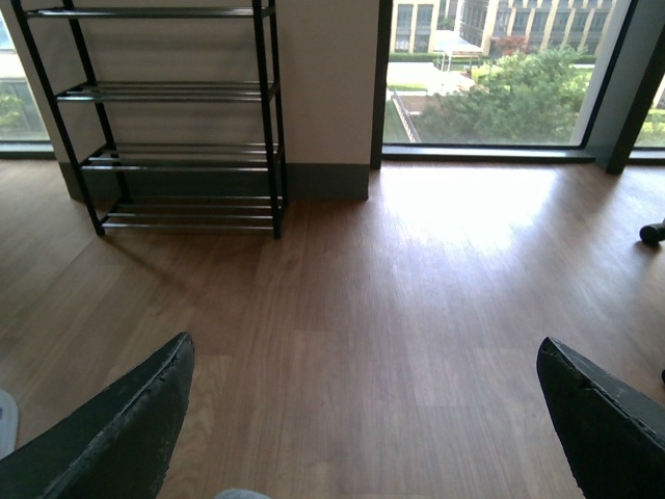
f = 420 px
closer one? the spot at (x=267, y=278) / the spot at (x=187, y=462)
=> The spot at (x=187, y=462).
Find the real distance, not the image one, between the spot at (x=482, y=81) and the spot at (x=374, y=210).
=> 0.68m.
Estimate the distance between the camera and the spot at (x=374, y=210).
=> 1.22m.
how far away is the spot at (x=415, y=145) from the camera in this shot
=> 1.58m.
